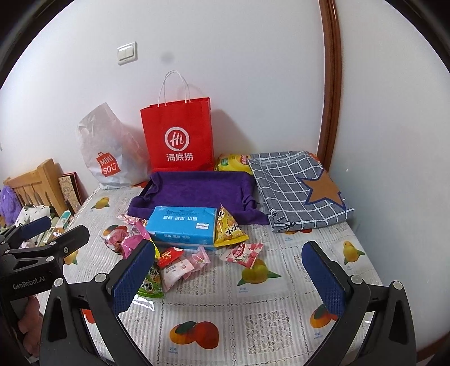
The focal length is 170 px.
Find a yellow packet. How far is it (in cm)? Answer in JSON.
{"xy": [228, 233], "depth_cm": 34.4}
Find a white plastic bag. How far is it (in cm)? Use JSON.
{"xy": [111, 153], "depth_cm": 47.9}
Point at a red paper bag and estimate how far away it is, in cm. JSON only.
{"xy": [177, 129], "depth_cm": 50.5}
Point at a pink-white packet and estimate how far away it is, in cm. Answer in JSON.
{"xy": [199, 260], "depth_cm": 31.2}
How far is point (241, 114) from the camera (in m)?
0.605
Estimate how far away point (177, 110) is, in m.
0.468
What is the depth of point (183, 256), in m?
0.317
